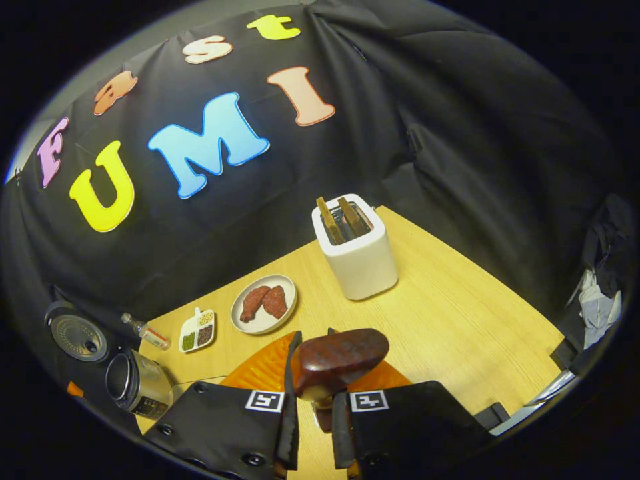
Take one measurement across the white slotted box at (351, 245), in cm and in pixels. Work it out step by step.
Real span ~ 11.5 cm
Edge pixels: (324, 255), (387, 233)
Span in the image = sqrt((387 - 324)**2 + (255 - 233)**2) = 67 px
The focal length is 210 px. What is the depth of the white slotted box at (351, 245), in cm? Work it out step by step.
Depth = focal length * real span / span in the image = 210 * 11.5 / 67 = 36.0 cm
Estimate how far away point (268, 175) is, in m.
0.693
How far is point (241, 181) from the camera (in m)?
0.672
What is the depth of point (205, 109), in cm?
51.5
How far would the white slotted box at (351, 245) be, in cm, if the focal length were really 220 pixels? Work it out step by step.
Depth = focal length * real span / span in the image = 220 * 11.5 / 67 = 37.8 cm
